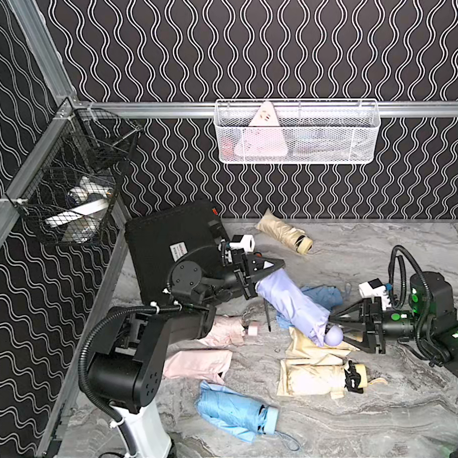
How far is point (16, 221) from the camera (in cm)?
71.9
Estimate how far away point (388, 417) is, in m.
0.845
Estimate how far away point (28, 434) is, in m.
0.807
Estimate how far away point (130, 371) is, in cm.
49.5
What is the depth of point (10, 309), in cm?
74.8
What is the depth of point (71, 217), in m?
0.738
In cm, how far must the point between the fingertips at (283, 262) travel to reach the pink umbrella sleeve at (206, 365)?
31.2
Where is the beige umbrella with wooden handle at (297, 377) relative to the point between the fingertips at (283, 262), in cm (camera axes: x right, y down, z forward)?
3.3, 26.3, 6.9
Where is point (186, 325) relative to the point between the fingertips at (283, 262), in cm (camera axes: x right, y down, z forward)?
-17.3, 11.1, -12.6
